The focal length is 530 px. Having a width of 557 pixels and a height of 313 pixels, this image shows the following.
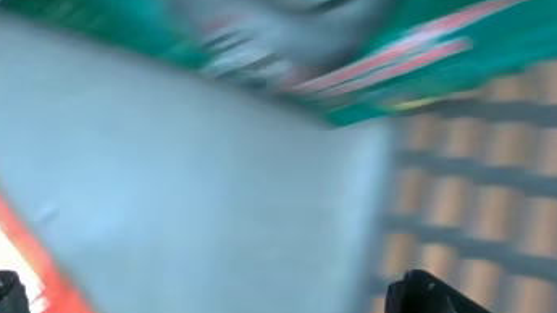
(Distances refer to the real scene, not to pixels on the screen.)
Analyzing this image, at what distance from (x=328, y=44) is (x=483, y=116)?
0.11 m

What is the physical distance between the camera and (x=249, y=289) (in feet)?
0.89

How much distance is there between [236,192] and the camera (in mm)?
258

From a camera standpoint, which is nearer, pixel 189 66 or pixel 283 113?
pixel 189 66

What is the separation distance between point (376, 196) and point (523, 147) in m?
0.08

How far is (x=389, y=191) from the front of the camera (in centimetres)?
29.2

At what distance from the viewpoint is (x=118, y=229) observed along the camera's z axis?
22.4 cm

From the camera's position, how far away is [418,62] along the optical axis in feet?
0.64

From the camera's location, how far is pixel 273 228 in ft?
0.90

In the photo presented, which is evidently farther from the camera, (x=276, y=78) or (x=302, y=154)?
(x=302, y=154)

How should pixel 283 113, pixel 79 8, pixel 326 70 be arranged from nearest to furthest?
pixel 79 8 < pixel 326 70 < pixel 283 113

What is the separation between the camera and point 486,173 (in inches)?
10.05

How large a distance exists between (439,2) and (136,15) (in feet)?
0.32

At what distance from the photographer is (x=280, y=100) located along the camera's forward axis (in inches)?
9.40

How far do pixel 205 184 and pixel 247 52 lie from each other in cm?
7.6

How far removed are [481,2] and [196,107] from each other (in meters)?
0.13

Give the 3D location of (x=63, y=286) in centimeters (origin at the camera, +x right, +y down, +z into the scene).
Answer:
(-8.7, 5.3, 20.7)

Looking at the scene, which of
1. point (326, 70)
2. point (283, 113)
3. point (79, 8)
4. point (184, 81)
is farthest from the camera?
point (283, 113)

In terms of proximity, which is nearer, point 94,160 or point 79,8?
point 79,8

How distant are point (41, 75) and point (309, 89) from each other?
0.11 meters

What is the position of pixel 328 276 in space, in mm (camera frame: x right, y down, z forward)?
(26, 66, 301)

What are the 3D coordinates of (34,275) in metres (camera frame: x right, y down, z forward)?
(-0.095, 0.046, 0.197)

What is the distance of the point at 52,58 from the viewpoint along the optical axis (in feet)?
0.65
